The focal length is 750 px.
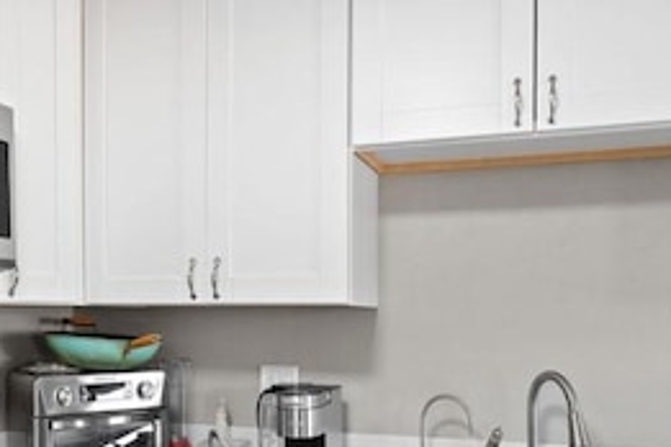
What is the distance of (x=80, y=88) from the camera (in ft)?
7.30

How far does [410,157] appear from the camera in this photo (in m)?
2.09

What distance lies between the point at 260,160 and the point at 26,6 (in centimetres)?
72

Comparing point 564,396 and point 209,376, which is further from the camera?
point 209,376

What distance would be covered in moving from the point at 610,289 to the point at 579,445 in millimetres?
435

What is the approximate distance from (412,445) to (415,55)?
104cm

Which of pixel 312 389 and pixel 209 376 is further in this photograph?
pixel 209 376

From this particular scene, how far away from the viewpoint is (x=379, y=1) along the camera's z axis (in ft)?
6.47

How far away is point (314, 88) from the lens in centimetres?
200

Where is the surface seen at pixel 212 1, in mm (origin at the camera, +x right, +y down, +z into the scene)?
(-333, -578, 2126)

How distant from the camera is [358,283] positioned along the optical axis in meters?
2.00

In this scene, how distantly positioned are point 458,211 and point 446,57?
445 mm

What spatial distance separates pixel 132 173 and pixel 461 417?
115 centimetres

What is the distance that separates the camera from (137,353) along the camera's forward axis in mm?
2126

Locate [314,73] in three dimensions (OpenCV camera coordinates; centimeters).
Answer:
(-5, -37, 201)

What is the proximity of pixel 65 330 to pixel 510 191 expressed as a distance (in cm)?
137

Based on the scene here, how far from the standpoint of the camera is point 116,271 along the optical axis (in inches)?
83.9

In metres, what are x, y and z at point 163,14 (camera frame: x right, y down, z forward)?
(-0.48, -0.56, 2.18)

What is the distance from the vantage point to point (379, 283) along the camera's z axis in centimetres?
219

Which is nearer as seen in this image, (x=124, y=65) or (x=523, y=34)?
(x=523, y=34)

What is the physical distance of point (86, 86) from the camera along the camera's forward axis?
87.7 inches
